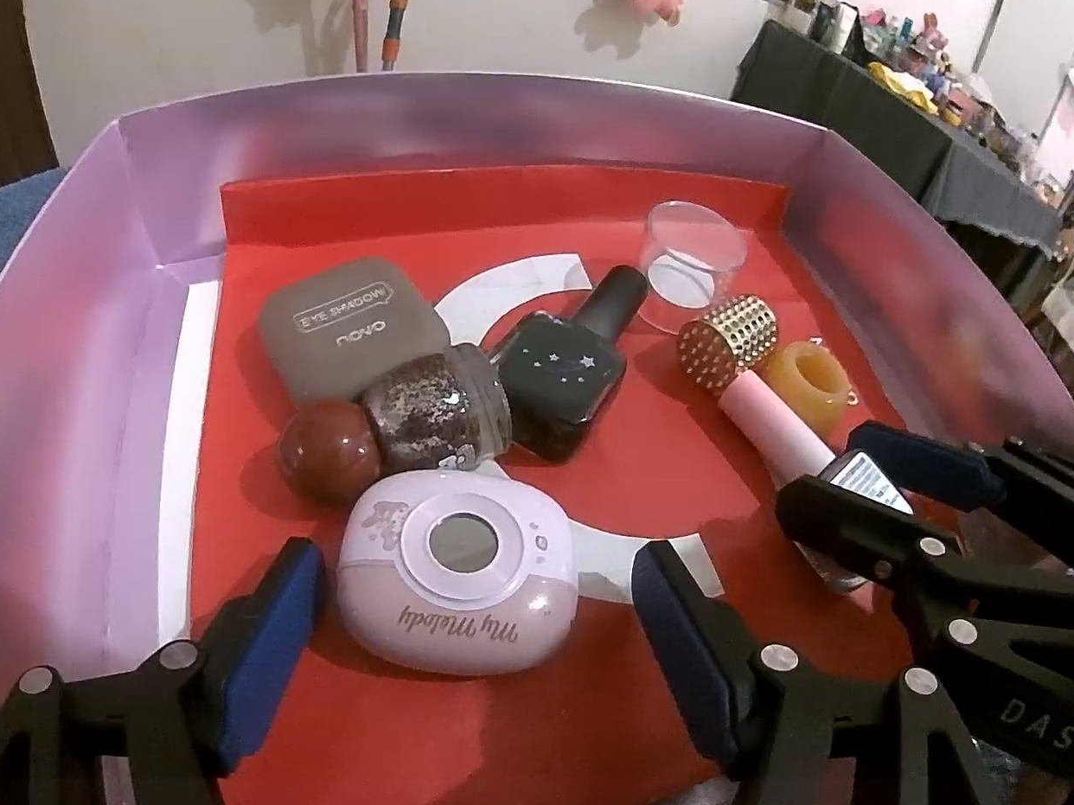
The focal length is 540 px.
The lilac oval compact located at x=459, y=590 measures 5.0 centimeters across.
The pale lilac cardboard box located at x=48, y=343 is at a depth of 10.3 centimeters.
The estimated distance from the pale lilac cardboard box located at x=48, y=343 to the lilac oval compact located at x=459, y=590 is 11.7 centimeters.
